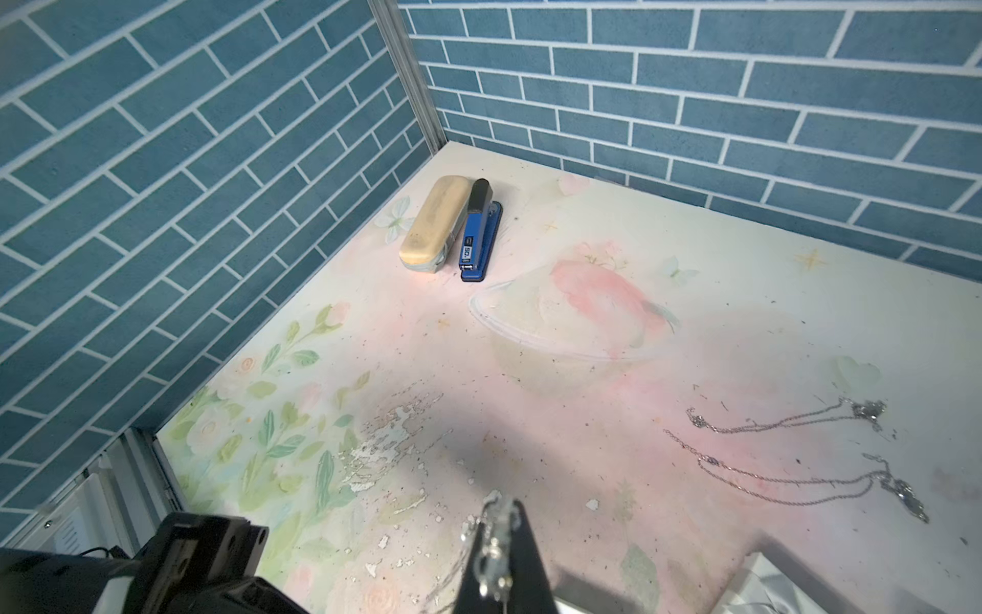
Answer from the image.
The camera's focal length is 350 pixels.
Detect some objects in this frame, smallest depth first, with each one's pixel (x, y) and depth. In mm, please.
- beige eyeglass case: [433, 231], 531 mm
- blue stapler: [483, 217], 536 mm

